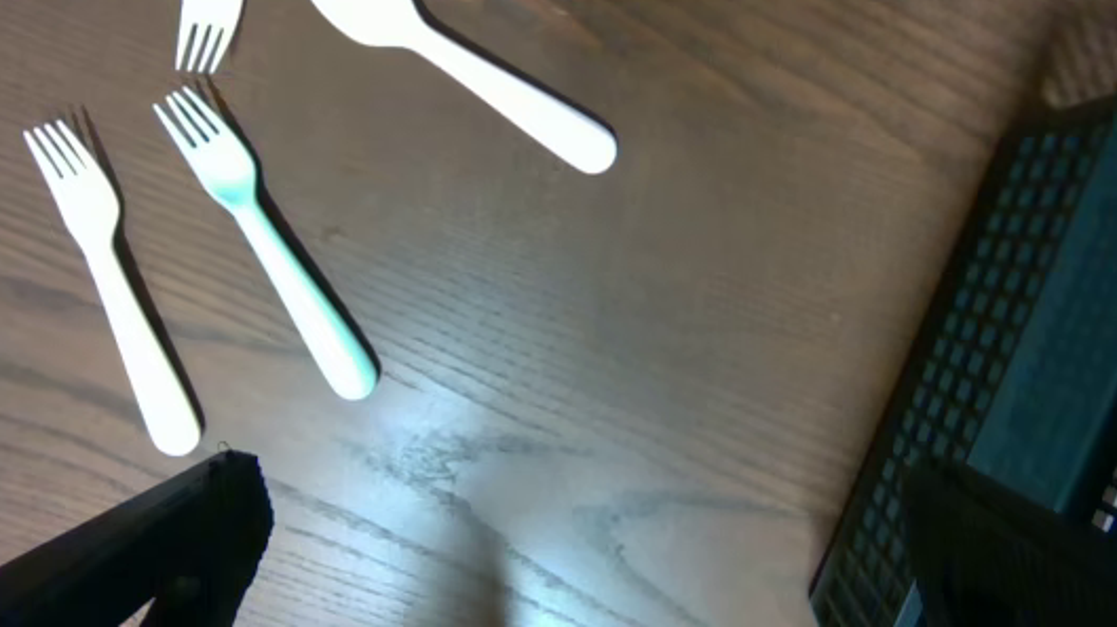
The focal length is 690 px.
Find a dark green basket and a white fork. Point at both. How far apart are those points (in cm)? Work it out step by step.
Dark green basket: pixel (1071, 387), depth ≈ 32.8 cm
White fork: pixel (77, 182), depth ≈ 31.4 cm
Difference across the image ≈ 48.0 cm
Depth difference = 32.8 - 31.4 = 1.4 cm
Straight-line distance = √(difference across the image² + depth difference²) = √(48.0² + 1.4²) = 48.0 cm
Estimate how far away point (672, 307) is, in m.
0.328
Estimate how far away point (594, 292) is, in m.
0.327
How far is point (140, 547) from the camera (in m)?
0.070
